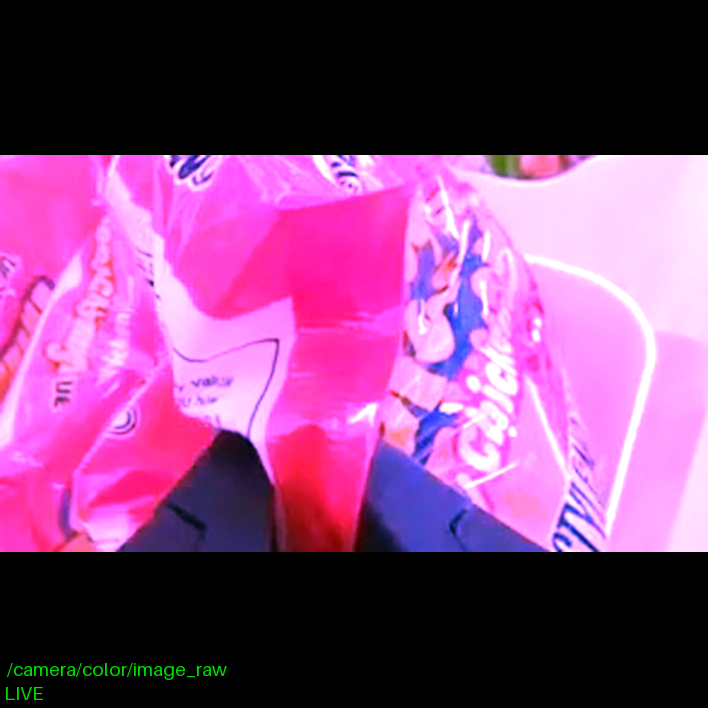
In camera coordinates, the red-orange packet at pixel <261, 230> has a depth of 3.2 inches.
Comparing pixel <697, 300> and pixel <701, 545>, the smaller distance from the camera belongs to pixel <701, 545>.
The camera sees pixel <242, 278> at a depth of 3.3 inches.
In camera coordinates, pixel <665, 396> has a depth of 11.5 inches.
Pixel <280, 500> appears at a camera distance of 3.2 inches.
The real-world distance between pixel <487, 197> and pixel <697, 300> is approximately 3.9 inches.
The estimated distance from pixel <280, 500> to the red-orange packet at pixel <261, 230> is 1.1 inches.
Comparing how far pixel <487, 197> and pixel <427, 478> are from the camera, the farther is pixel <487, 197>.
